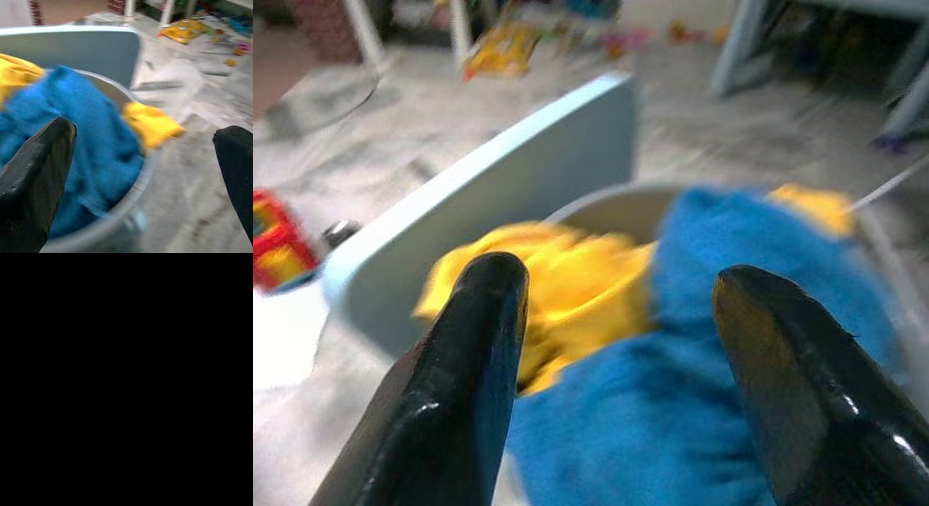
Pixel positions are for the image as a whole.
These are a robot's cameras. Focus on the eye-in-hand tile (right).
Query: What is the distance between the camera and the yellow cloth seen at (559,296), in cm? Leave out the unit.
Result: 27.6
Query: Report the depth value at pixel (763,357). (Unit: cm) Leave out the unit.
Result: 7.9
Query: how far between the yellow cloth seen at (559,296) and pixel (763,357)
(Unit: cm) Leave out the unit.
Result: 20.4
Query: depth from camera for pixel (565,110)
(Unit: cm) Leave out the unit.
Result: 41.7
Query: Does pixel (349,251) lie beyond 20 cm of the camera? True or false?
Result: true
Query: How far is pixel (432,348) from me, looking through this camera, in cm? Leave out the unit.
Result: 6.3
